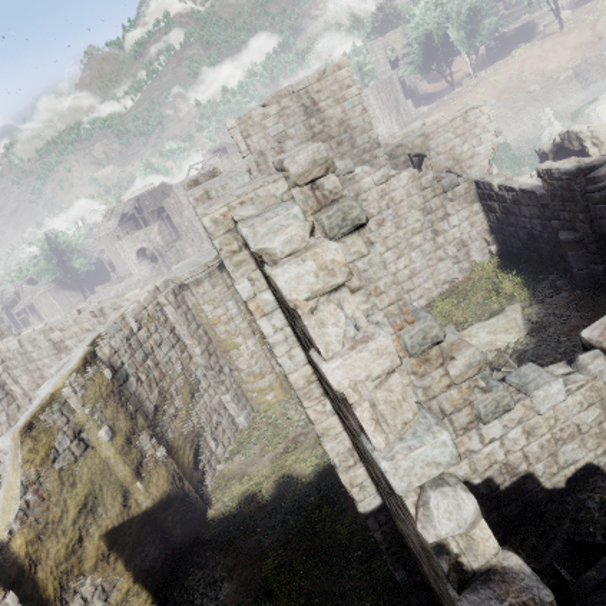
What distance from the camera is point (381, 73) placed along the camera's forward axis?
67.2m

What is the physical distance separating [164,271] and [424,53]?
4434 cm

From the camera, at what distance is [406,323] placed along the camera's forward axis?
763cm

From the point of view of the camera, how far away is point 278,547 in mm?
11929

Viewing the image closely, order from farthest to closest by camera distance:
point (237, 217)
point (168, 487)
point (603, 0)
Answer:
point (603, 0), point (168, 487), point (237, 217)

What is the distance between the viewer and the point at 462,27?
52246 millimetres

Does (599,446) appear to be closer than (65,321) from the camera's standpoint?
Yes

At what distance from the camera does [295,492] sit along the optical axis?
43.1 feet

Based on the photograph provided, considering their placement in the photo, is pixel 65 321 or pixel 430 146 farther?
pixel 430 146

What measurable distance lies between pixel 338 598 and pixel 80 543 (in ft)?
19.2

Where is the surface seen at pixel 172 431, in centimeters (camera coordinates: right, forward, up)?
(-408, 1438, -395)

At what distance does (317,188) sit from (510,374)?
18.2 feet

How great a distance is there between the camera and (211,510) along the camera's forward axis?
14.1 m

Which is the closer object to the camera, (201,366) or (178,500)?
(178,500)

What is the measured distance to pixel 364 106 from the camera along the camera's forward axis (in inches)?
791

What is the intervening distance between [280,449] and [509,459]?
808cm

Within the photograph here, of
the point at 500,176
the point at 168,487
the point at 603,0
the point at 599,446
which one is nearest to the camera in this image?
the point at 599,446

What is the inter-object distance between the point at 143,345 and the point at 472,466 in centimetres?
983

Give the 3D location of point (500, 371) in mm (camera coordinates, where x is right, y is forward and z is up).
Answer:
(5110, 12338, -1739)

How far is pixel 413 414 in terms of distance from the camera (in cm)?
494

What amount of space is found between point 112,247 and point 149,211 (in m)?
8.62

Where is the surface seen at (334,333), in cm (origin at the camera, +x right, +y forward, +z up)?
(32, 483, -30)

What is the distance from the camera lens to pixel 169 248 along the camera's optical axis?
63442mm
